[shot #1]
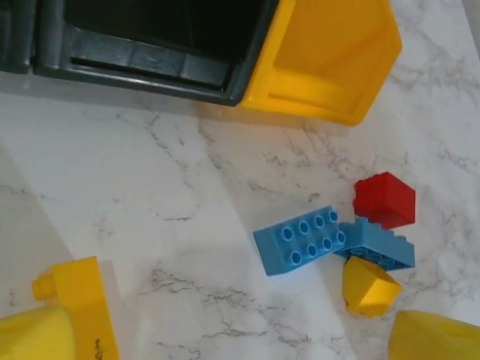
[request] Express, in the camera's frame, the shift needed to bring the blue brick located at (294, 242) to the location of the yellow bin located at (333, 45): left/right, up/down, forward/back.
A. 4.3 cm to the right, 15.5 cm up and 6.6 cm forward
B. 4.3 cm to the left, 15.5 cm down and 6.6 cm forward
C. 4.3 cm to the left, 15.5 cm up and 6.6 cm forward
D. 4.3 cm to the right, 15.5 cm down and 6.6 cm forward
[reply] A. 4.3 cm to the right, 15.5 cm up and 6.6 cm forward
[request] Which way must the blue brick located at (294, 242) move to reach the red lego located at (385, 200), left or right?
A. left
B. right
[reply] B. right
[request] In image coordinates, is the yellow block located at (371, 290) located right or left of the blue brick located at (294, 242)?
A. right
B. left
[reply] A. right
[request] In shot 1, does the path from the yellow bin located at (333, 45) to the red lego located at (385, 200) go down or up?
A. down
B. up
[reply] A. down
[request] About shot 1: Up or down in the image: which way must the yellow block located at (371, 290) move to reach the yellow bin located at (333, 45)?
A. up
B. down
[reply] A. up
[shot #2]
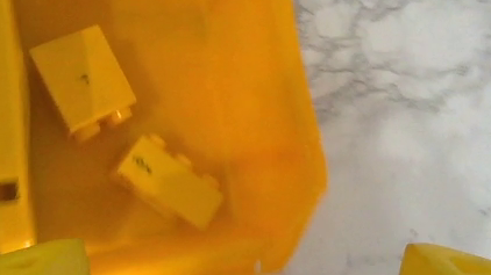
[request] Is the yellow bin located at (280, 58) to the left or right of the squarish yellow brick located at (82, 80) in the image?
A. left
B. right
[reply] B. right
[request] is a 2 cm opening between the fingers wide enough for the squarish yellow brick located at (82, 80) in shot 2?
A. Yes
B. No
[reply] B. No
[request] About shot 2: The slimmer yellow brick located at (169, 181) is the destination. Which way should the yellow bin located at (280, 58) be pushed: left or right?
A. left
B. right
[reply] A. left
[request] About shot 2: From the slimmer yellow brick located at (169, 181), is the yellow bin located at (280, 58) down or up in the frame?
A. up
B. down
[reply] A. up
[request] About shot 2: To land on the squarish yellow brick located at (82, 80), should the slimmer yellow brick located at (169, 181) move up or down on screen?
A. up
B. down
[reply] A. up
